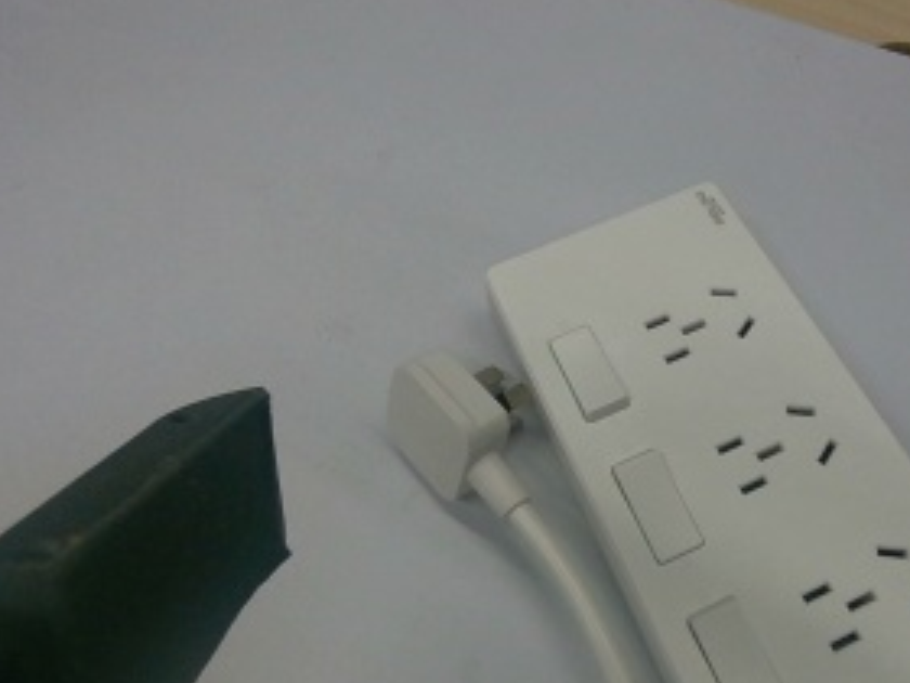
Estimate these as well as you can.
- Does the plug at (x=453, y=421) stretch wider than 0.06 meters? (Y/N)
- N
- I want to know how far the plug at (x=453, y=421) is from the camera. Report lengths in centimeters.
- Somewhere near 19.2 centimeters.
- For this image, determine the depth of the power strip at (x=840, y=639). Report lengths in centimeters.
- About 17.4 centimeters.
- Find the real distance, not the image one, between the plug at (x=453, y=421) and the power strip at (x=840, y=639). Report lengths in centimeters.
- Just about 11.3 centimeters.
